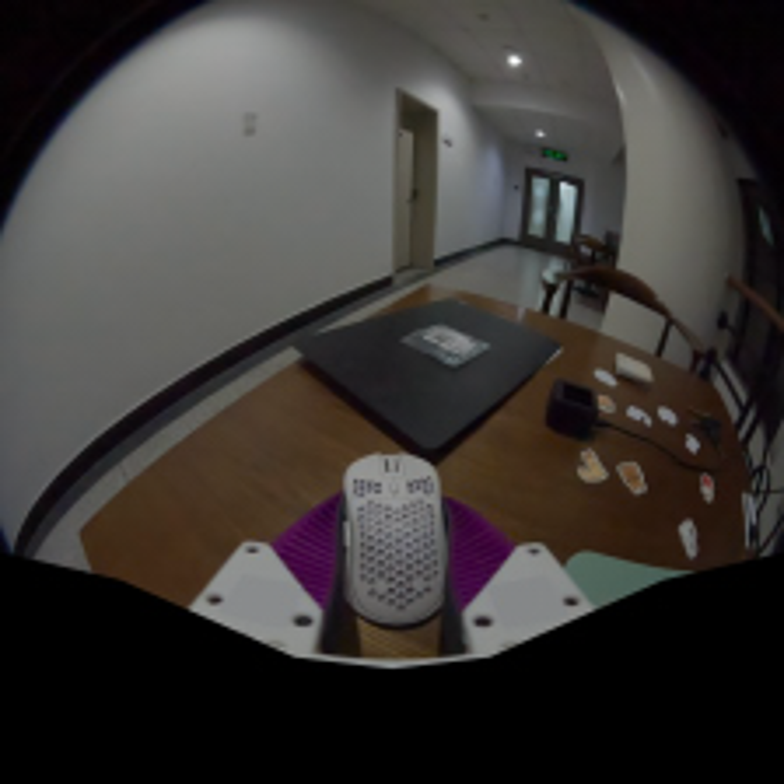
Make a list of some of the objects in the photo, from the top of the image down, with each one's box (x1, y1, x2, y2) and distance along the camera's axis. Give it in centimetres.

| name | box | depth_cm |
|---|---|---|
| wooden chair | [542, 266, 707, 371] | 86.1 |
| clear plastic packet | [402, 326, 490, 368] | 38.2 |
| black cube device | [546, 378, 598, 438] | 25.7 |
| sticker | [578, 448, 609, 483] | 22.8 |
| sticker | [616, 462, 648, 494] | 21.5 |
| purple round mat | [273, 494, 514, 609] | 10.1 |
| green mat | [567, 553, 690, 606] | 14.2 |

